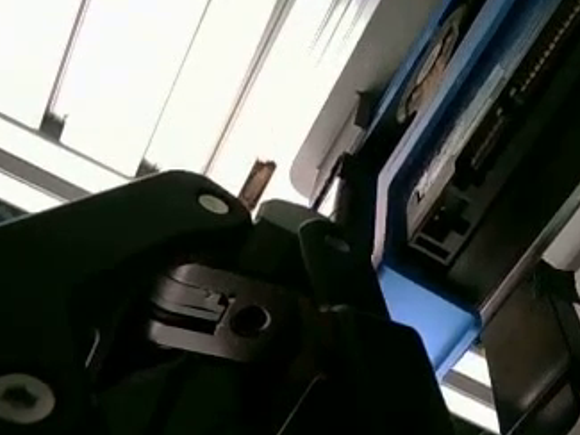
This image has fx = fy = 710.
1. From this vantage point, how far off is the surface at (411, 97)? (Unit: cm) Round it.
20 centimetres
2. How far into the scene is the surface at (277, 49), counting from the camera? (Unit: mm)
270 millimetres
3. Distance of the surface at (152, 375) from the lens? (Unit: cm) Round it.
10 centimetres
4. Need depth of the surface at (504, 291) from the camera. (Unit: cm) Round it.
13 centimetres
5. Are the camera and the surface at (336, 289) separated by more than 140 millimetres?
no
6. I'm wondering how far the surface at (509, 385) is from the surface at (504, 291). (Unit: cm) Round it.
2 centimetres
